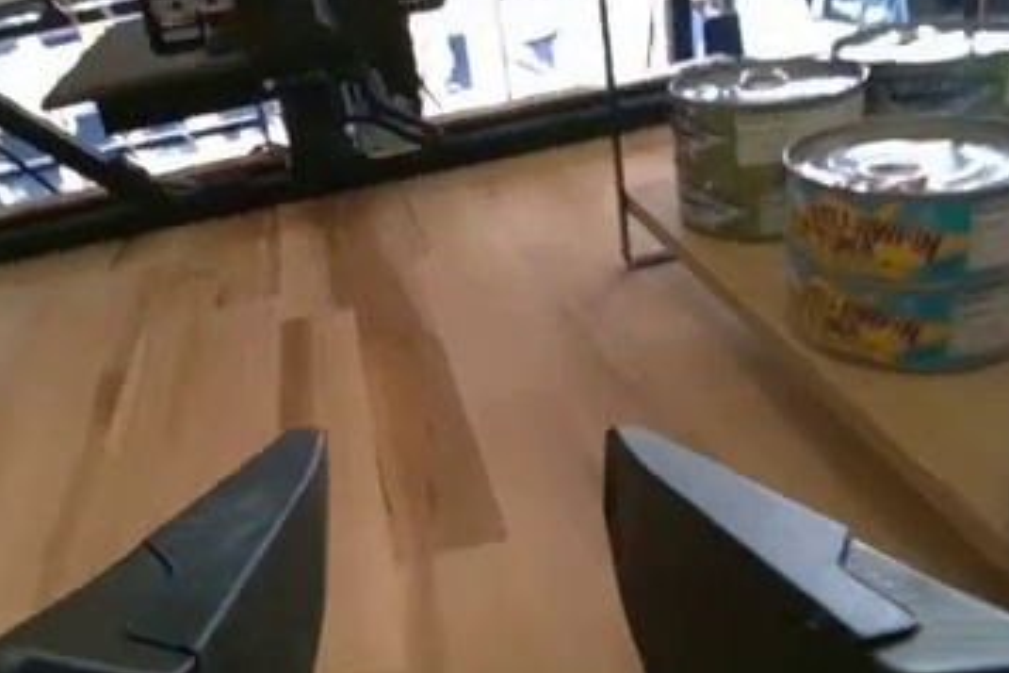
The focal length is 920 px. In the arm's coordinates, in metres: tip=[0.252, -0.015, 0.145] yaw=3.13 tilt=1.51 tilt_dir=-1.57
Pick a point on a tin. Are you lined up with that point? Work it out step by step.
Tin: at (925, 193)
Going straight down, the gripper lands: below the picture
Offset right in the picture ≈ 0.145 m
Offset up in the picture ≈ 0.178 m
Picture right, in the arm's axes = (cos(yaw), sin(yaw)) = (cos(3.13), sin(3.13)) = (-1.000, 0.012)
Picture up, in the arm's axes = (-sin(yaw), cos(yaw)) = (-0.012, -1.000)
Move = offset right × picture right + offset up × picture up = 0.145 × (-1.000, 0.012) + 0.178 × (-0.012, -1.000) = (-0.147, -0.176) m
New position = tip + move = (0.252, -0.015) + (-0.147, -0.176) = (0.105, -0.191) m
Length of the move = √((-0.147)² + (-0.176)²) = 0.229 m
Lined up (within 0.02 m)? 0.229 ≥ 0.02, so no
